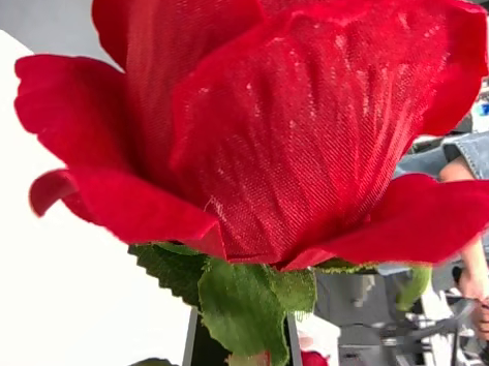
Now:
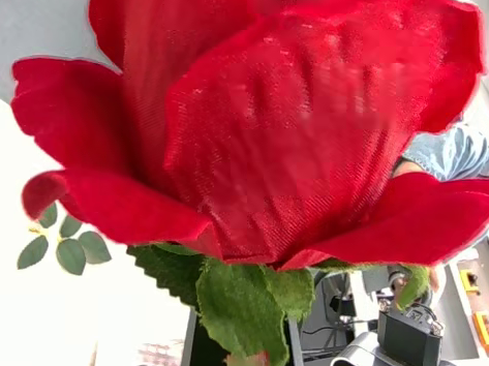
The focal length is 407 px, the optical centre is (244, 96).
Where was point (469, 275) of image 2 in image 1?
out of view
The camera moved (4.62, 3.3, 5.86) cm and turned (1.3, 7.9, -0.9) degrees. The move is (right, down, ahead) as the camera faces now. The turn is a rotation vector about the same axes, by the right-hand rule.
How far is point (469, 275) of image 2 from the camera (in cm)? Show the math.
Match in image 1: out of view, so can't triangulate
Estimated depth ≈ 451.8 cm
